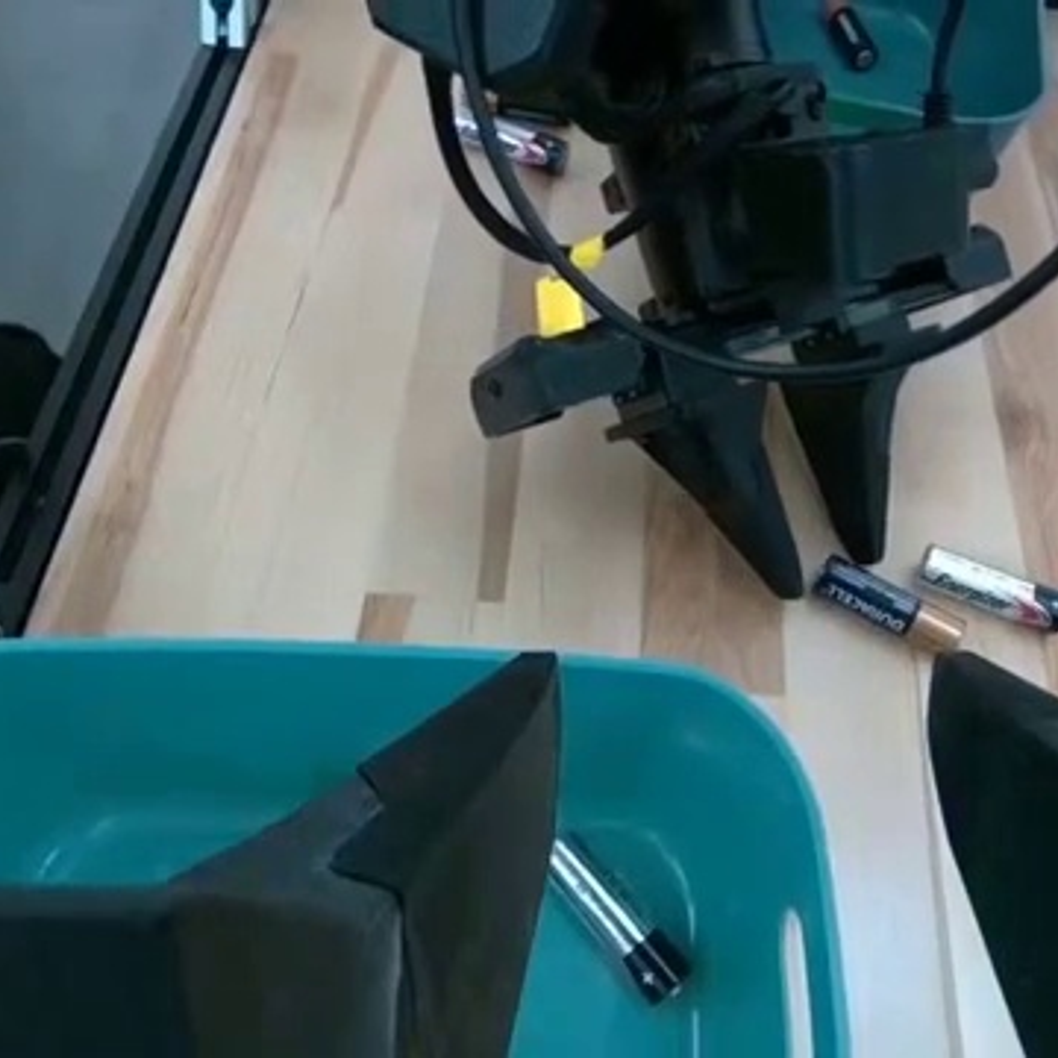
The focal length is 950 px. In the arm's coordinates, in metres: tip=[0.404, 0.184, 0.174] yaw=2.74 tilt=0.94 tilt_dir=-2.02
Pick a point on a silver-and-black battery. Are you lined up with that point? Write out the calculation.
Silver-and-black battery: at (627, 938)
Spot straight below the gripper: (655, 949)
Gap right in the picture ≈ -0.008 m
Gap up in the picture ≈ 0.003 m
Picture right, in the arm's axes = (cos(yaw), sin(yaw)) = (cos(2.74), sin(2.74)) = (-0.920, 0.391)
Picture up, in the arm's axes = (-sin(yaw), cos(yaw)) = (-0.391, -0.920)
Move = gap right × picture right + gap up × picture up = -0.008 × (-0.920, 0.391) + 0.003 × (-0.391, -0.920) = (0.006, -0.006) m
Goal = tip + move = (0.404, 0.184) + (0.006, -0.006) = (0.410, 0.178) m
Distance to move = √(0.006² + (-0.006)²) = 0.008 m
Lined up (within 0.02 m)? 0.008 < 0.02, so yes
